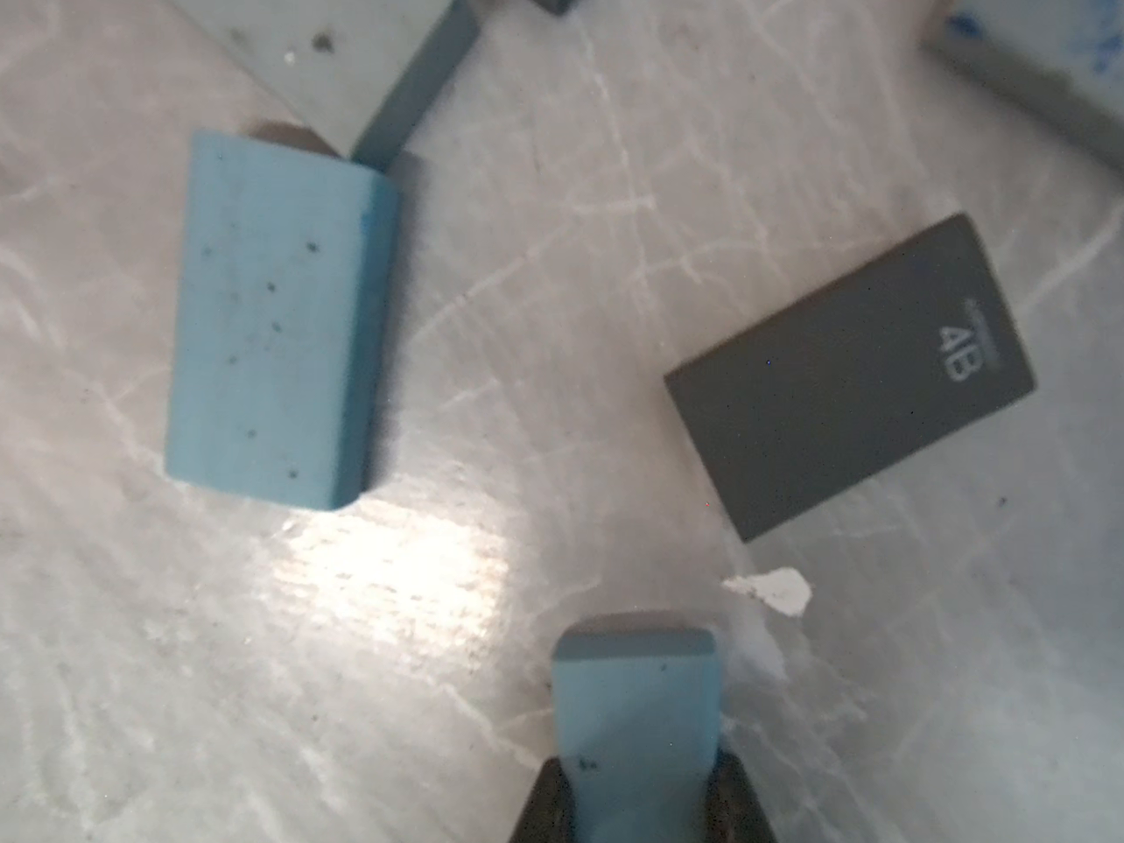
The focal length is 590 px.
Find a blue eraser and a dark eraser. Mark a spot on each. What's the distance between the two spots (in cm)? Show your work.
Blue eraser: at (287, 215), depth ≈ 7.7 cm
Dark eraser: at (894, 358), depth ≈ 7.9 cm
Offset across the image ≈ 8.2 cm
Depth offset = 7.9 - 7.7 = 0.2 cm
Distance = √(offset across the image² + depth offset²) = √(8.2² + 0.2²) = 8.2 cm
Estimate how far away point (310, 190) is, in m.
0.077
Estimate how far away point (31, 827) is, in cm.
10.2
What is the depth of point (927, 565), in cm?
9.3
